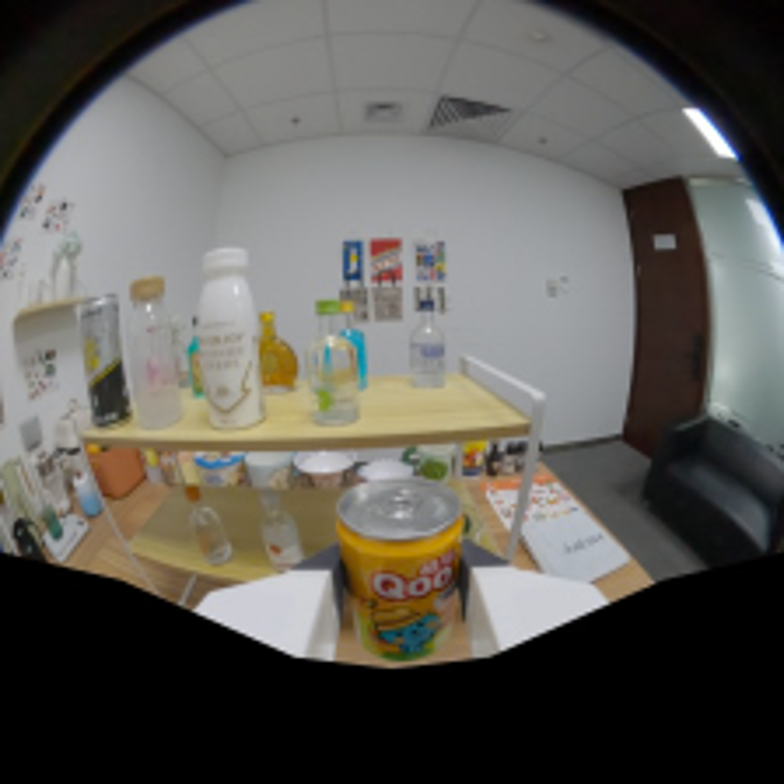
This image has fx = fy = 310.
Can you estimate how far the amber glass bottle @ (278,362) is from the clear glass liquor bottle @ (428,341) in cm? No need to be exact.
17cm.
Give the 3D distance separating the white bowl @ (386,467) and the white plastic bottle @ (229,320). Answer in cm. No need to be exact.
59cm.
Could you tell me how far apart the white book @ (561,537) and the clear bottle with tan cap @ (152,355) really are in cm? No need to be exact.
67cm.
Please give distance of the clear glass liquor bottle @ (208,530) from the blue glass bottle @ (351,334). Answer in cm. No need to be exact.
26cm.
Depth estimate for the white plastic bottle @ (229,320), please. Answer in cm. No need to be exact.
20cm.
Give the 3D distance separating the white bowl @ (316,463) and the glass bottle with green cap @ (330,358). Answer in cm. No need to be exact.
53cm.
